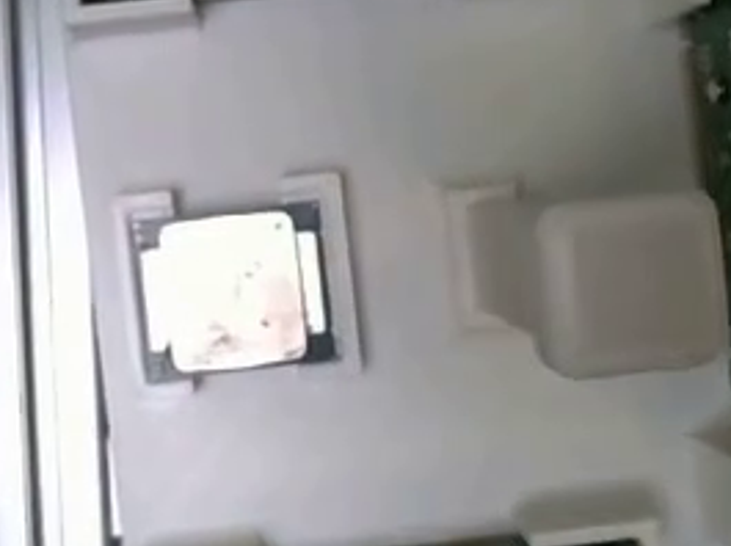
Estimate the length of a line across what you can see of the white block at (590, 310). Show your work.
Actual span ≈ 2.8 cm
Endpoints: (588, 199), (592, 376)
Span in pixels = √((592 - 588)² + (376 - 199)²) = 177 px
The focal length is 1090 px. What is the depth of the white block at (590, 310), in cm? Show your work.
Depth = focal length × actual span / span in pixels = 1090 × 2.8 / 177 = 17.2 cm
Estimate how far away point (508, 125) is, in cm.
31.5
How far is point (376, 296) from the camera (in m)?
0.315
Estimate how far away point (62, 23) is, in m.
0.316
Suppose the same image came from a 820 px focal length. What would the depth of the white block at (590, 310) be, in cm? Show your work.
Depth = focal length × actual span / span in pixels = 820 × 2.8 / 177 = 13.0 cm
